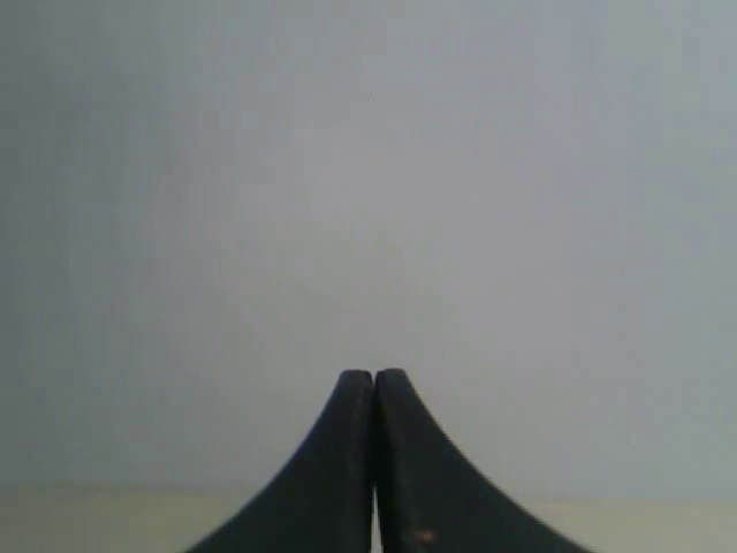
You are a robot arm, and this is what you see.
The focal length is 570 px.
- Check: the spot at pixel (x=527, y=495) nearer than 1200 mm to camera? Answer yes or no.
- Yes
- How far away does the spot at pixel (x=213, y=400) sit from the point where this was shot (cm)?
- 73.5 cm or so.
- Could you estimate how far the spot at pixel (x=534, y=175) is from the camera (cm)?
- Roughly 61.0 cm.
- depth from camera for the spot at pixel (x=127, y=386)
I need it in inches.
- Around 29.6 in.
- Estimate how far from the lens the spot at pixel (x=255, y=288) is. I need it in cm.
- Roughly 69.8 cm.
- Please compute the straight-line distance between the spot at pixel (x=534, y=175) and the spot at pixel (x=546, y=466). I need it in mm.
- 349 mm
